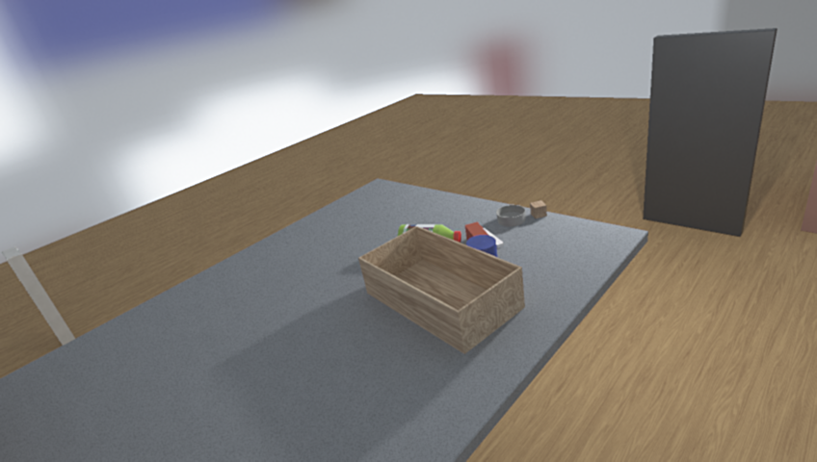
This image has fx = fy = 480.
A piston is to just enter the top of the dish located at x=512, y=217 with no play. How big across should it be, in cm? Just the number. 7
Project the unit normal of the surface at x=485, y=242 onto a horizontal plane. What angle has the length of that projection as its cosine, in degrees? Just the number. 90
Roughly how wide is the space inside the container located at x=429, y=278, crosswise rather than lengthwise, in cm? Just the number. 16
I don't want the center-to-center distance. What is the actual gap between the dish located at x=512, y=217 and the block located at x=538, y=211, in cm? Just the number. 2
